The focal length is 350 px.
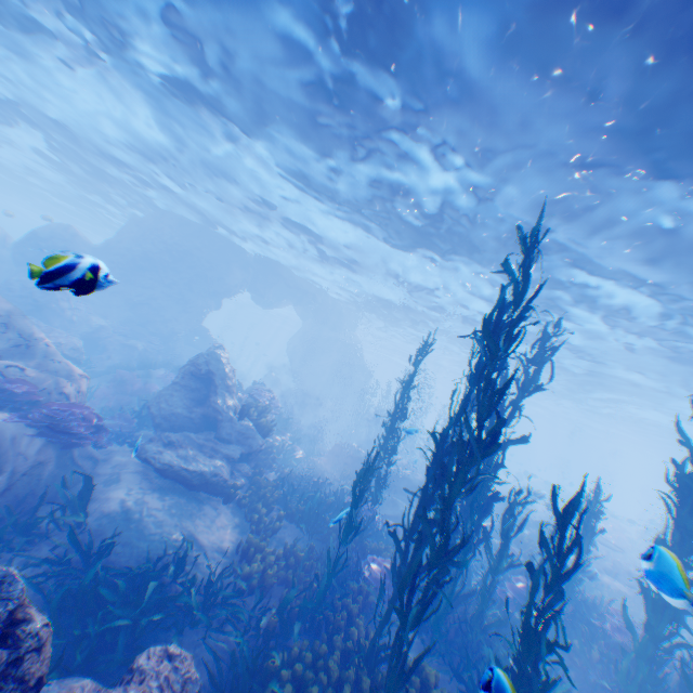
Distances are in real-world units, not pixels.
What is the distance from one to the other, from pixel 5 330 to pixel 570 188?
58.2 feet

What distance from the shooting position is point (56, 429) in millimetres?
8211

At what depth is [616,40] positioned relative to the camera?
6.31m

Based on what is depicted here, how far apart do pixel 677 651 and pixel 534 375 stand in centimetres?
1412

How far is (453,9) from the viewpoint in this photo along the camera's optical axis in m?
6.79

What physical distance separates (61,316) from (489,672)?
25343 mm

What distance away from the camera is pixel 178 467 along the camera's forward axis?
9328mm

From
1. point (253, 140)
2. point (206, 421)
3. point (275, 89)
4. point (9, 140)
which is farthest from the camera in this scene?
point (9, 140)

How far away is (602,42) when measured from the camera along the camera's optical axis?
21.1ft

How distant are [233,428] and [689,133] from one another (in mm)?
14300

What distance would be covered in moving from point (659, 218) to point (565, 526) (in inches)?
390

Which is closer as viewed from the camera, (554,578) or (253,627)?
(554,578)

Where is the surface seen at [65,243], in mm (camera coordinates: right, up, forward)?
(-18956, 6976, 23375)

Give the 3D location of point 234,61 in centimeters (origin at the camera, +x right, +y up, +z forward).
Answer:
(-327, 832, 1011)

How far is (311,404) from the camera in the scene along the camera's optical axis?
34.7 metres

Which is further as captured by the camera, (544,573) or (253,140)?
(253,140)

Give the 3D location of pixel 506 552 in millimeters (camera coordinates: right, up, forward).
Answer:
(3623, -4679, 7859)

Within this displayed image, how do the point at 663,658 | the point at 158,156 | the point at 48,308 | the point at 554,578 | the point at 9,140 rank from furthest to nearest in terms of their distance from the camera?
the point at 9,140, the point at 48,308, the point at 158,156, the point at 663,658, the point at 554,578

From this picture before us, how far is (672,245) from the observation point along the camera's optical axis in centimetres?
1070

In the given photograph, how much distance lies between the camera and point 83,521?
298 inches

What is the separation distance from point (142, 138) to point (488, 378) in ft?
65.4

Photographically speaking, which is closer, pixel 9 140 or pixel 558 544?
pixel 558 544

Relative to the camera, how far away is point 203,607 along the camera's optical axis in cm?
687
